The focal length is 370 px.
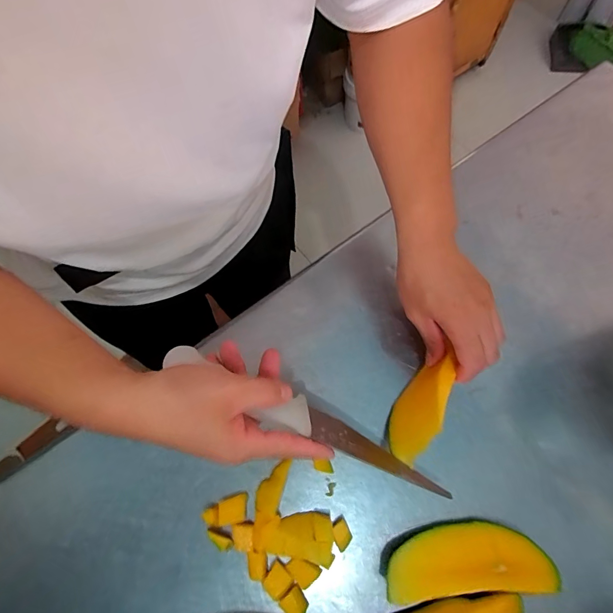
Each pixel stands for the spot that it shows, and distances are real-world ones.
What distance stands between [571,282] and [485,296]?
16.4 centimetres

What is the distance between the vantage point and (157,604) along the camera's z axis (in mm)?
306

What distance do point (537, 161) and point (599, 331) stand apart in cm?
22.1

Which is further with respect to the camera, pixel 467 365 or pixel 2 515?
pixel 2 515

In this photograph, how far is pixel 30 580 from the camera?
0.316 meters

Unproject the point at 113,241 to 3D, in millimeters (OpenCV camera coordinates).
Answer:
(-149, -50, 285)

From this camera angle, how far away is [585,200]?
45.9cm

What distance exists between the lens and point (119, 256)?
0.306 meters

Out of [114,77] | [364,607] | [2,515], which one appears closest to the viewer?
[114,77]

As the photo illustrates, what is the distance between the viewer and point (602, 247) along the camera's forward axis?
1.386ft

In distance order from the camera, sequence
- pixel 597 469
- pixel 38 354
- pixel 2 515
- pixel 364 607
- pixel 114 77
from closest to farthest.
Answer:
pixel 114 77
pixel 38 354
pixel 364 607
pixel 2 515
pixel 597 469

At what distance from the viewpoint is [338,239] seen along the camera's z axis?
4.703 ft

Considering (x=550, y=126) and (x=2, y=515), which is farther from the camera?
(x=550, y=126)

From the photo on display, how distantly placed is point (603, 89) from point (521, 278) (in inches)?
12.39

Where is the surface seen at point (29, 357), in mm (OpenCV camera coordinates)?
(-169, 31, 225)

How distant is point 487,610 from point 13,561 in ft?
1.313

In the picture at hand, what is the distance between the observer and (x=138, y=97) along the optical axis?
0.210 meters

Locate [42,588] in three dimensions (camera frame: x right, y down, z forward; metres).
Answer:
(-0.226, 0.241, 0.313)

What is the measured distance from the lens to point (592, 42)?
4.767 ft

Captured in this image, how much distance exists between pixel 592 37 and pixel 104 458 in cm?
206.3

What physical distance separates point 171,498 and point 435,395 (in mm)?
250

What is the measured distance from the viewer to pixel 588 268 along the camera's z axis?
413 millimetres

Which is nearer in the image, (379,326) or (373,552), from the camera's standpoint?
(373,552)
